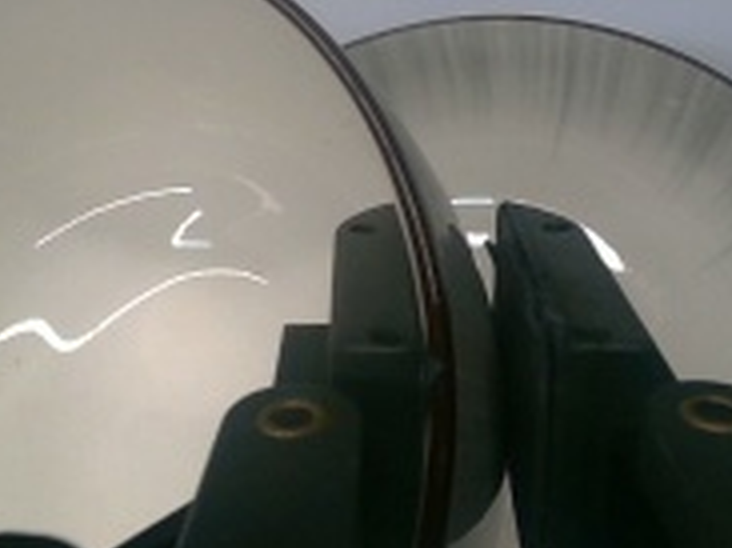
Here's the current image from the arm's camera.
[request] please estimate depth for the spot at <106, 22>
Use inches. Tell me briefly.
[reply] Maybe 6 in.
[request] Can you tell how far the spot at <550, 222> is from the camera? Use inches. Answer in a sentence.
[reply] It's about 4 in away.
[request] From the camera, how far is the spot at <514, 42>? Use inches. Answer in a sentence.
[reply] It's 8 in away.
[request] From the camera's viewpoint, is the spot at <682, 110> closer in than the spot at <286, 462>? True or false?
[reply] false
